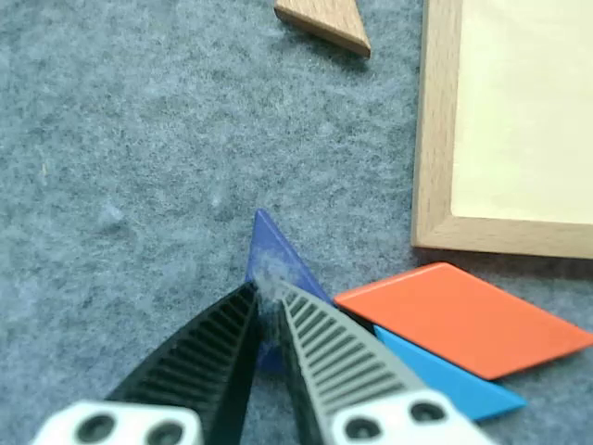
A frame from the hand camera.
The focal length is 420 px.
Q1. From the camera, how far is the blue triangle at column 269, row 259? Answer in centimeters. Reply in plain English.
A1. Close to 12.5 cm.

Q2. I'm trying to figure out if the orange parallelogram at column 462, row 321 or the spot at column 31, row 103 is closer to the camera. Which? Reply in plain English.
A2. the orange parallelogram at column 462, row 321

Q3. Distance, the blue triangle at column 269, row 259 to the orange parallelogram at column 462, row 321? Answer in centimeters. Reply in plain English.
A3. They're about 5.8 cm apart.

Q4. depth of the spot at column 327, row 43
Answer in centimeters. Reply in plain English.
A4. Roughly 13.5 cm from the viewpoint.

